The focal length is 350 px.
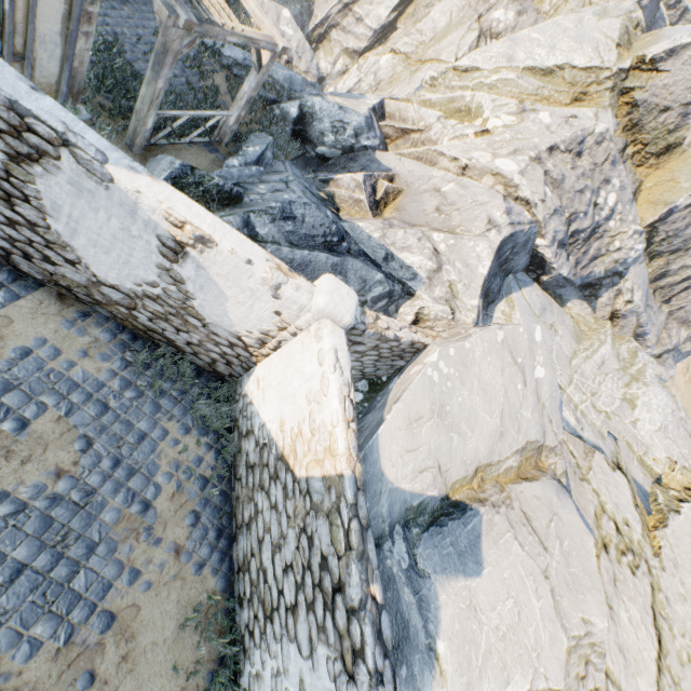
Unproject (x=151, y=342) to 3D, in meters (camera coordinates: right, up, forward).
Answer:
(-3.53, 0.05, 6.29)

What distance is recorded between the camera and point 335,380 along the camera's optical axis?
475cm

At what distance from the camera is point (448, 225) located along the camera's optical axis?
9.79m

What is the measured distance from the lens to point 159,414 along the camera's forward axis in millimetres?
5891

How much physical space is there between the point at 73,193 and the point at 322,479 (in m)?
4.65

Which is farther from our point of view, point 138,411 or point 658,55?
point 658,55

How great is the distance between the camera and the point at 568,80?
17031mm

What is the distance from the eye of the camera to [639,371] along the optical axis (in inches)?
518

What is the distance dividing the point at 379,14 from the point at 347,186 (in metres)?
23.4

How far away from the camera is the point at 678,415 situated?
12.6 m

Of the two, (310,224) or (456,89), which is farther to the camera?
(456,89)

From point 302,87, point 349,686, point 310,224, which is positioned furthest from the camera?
point 302,87

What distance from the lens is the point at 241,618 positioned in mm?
5324

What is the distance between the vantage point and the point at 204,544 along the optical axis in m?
5.56

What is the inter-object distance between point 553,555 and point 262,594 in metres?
4.42

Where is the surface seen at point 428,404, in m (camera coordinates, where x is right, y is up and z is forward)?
(1.43, -1.02, 6.00)

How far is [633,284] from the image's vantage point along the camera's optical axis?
16375mm

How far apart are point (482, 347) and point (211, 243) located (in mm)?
5179

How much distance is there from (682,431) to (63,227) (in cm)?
1814

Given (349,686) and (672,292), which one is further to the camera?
(672,292)

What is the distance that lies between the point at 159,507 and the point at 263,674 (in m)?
2.72

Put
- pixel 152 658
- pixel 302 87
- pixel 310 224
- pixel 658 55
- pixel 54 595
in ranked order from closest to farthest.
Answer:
pixel 54 595 < pixel 152 658 < pixel 310 224 < pixel 302 87 < pixel 658 55

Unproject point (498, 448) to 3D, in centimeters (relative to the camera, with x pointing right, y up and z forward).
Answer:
(278, -188, 629)
